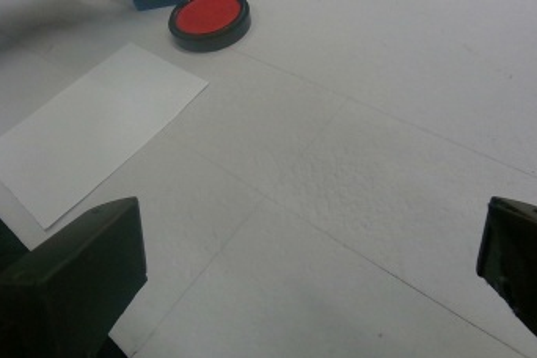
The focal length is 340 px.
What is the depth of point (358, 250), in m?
0.178
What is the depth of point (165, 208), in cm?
20.6
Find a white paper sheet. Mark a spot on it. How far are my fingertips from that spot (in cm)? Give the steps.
Where the fingertips would meet: at (305, 207), depth ~ 11.2 cm
White paper sheet: at (65, 148), depth ~ 24.1 cm
Forward = object depth - fingertip depth = 24.1 - 11.2 = 12.9 cm
Right of the fingertips ~ -16.1 cm
Down from the fingertips ~ -3.5 cm
Straight-line distance = sqrt(forward**2 + right**2 + down**2) = sqrt(12.9**2 + (-16.1)**2 + (-3.5)**2) = 20.9 cm
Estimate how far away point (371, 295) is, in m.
0.166
